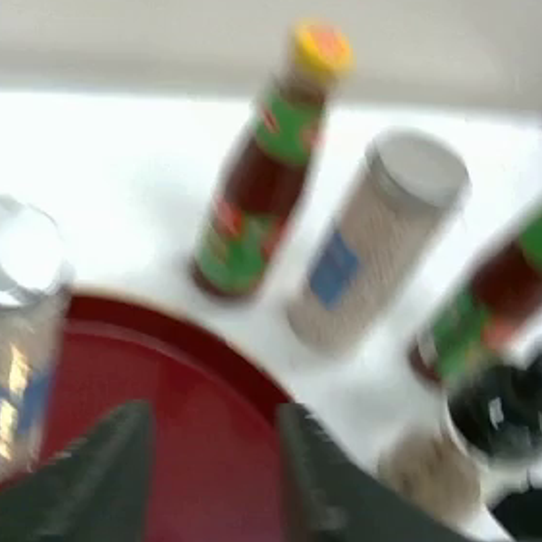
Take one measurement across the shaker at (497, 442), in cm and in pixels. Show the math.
Physical size: about 5.4 cm
Edge pixels: (452, 392), (525, 472)
Size in pixels = sqrt((525 - 452)^2 + (472 - 392)^2) = 108 px
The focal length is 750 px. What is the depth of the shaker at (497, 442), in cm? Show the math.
Distance from the camera = focal length * physical size / size in pixels = 750 * 5.4 / 108 = 37.5 cm
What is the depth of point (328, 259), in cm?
46.8
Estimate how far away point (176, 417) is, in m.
0.446
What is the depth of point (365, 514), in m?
0.088
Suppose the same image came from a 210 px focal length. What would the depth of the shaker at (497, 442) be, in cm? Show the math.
Distance from the camera = focal length * physical size / size in pixels = 210 * 5.4 / 108 = 10.5 cm
